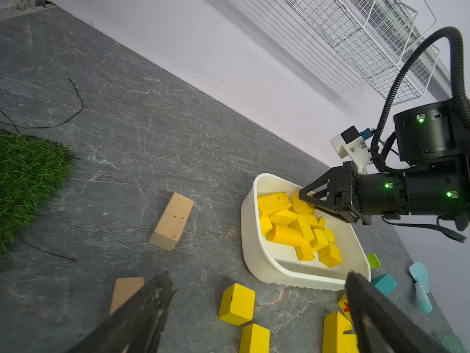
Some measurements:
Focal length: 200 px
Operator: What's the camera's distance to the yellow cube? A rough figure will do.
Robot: around 22 cm
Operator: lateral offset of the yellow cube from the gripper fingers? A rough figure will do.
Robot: left 2 cm
